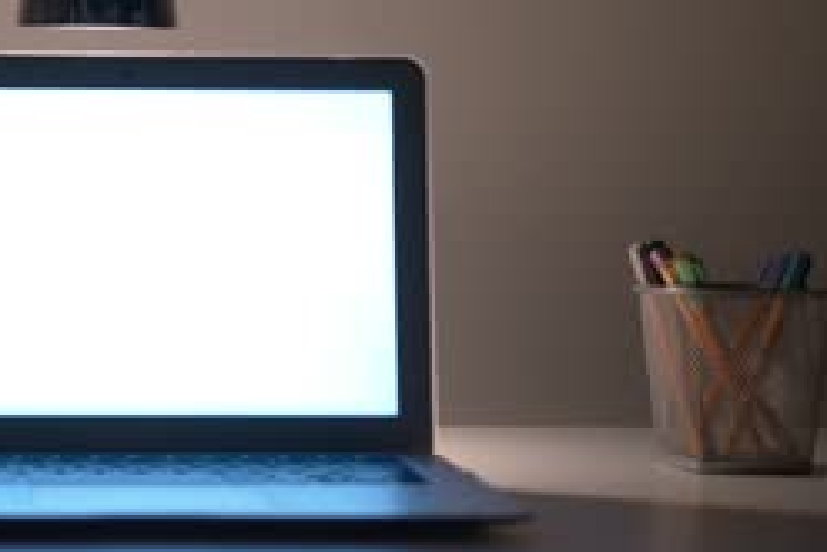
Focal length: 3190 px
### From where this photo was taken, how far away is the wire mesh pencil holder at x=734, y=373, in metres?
around 1.678 metres

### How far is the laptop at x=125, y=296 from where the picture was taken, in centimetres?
around 169.8 centimetres

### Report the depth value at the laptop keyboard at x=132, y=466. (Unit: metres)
around 1.618 metres

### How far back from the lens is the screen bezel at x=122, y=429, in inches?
around 65.8 inches

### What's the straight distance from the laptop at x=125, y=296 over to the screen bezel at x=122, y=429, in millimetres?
around 74 millimetres

